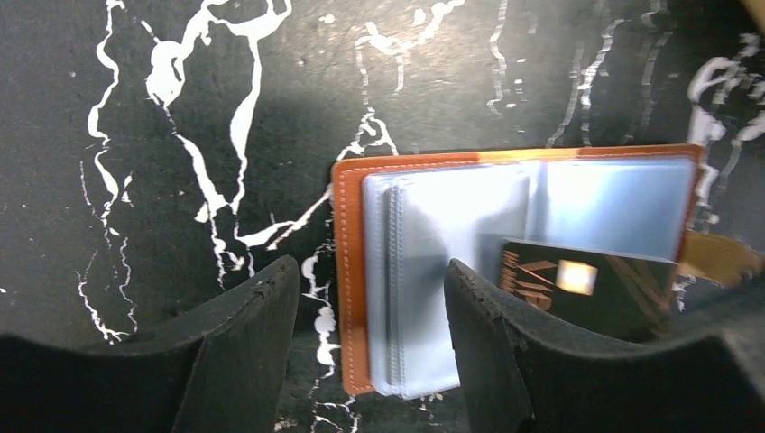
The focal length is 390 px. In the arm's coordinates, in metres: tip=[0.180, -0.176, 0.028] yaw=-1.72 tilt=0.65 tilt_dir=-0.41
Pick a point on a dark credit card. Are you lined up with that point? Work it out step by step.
Dark credit card: at (587, 289)
Going straight down, the gripper lands at: (369, 266)
Gap right in the image ≈ 0.069 m
Gap up in the image ≈ -0.001 m
Image right, in the arm's axes = (cos(yaw), sin(yaw)) = (cos(-1.72), sin(-1.72)) = (-0.149, -0.989)
Image up, in the arm's axes = (-sin(yaw), cos(yaw)) = (0.989, -0.149)
Move = gap right × image right + gap up × image up = 0.069 × (-0.149, -0.989) + (-0.001) × (0.989, -0.149) = (-0.011, -0.068) m
New position = tip + move = (0.180, -0.176) + (-0.011, -0.068) = (0.169, -0.244) m
Distance to move = √((-0.011)² + (-0.068)²) = 0.069 m
Lined up (within 0.02 m)? 0.069 ≥ 0.02, so no
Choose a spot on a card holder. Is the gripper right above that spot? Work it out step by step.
Card holder: at (515, 217)
Going straight down, the gripper lands at: (369, 266)
Gap right in the image ≈ 0.057 m
Gap up in the image ≈ 0.018 m
Image right, in the arm's axes = (cos(yaw), sin(yaw)) = (cos(-1.72), sin(-1.72)) = (-0.149, -0.989)
Image up, in the arm's axes = (-sin(yaw), cos(yaw)) = (0.989, -0.149)
Move = gap right × image right + gap up × image up = 0.057 × (-0.149, -0.989) + 0.018 × (0.989, -0.149) = (0.009, -0.059) m
New position = tip + move = (0.180, -0.176) + (0.009, -0.059) = (0.189, -0.235) m
Distance to move = √(0.009² + (-0.059)²) = 0.060 m
Lined up (within 0.02 m)? 0.060 ≥ 0.02, so no
